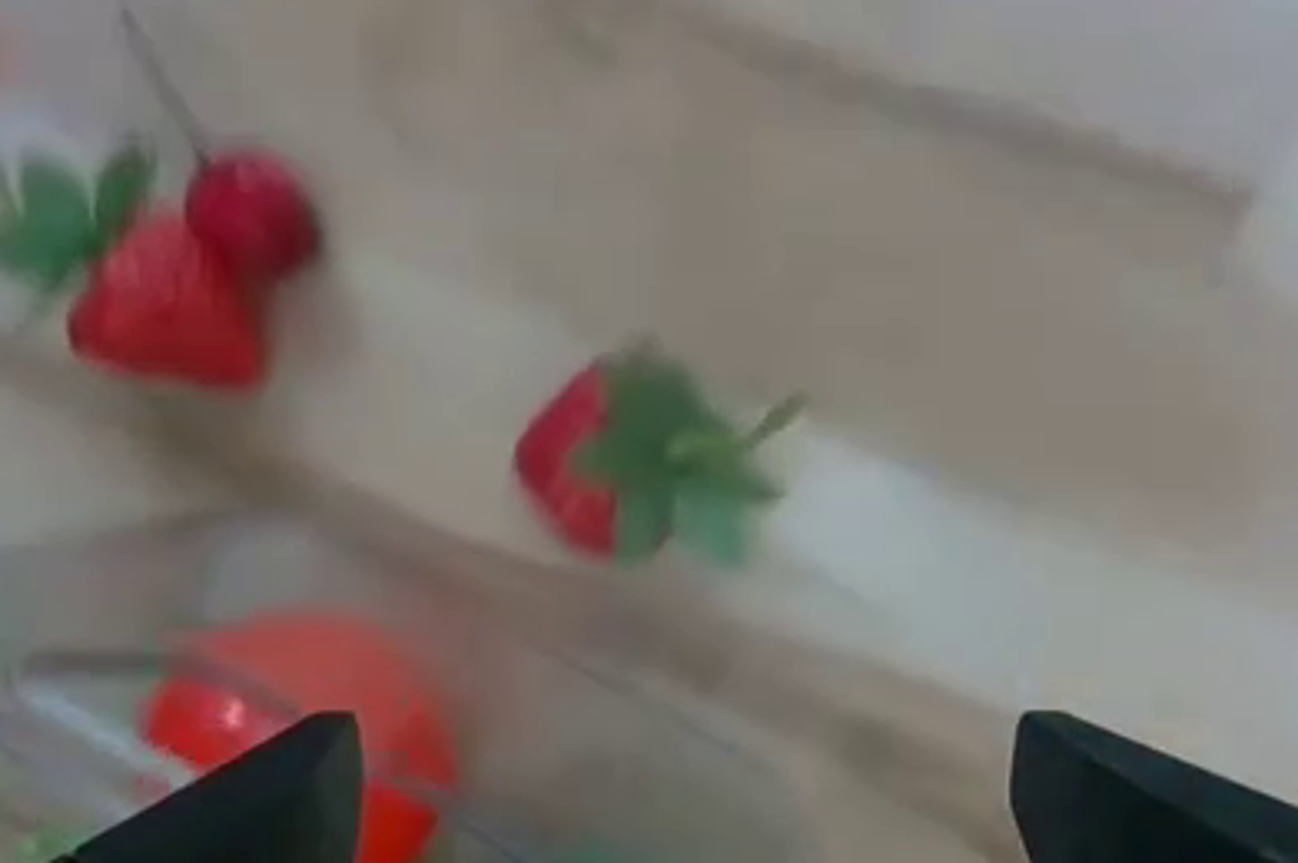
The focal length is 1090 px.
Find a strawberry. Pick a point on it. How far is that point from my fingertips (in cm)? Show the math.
Where the fingertips would meet: pixel (723, 756), depth ≈ 10.9 cm
Strawberry: pixel (639, 476), depth ≈ 16.8 cm
Forward = object depth − fingertip depth = 16.8 − 10.9 = 5.9 cm
Right of the fingertips ≈ -0.7 cm
Down from the fingertips ≈ -3.3 cm
Distance = √(forward² + right² + down²) = √(5.9² + (-0.7)² + (-3.3)²) = 6.8 cm
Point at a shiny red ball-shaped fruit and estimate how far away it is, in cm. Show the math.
Position in the image: (247, 200)
Opposite edges: (218, 250), (294, 175)
Apparent size = √((294 − 218)² + (250 − 175)²) = 107 px
Actual size ≈ 1.9 cm
Depth = focal length × actual size / apparent size = 1090 × 1.9 / 107 = 19.4 cm
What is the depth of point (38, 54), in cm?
20.7
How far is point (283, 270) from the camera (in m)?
0.199
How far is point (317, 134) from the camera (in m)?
0.196
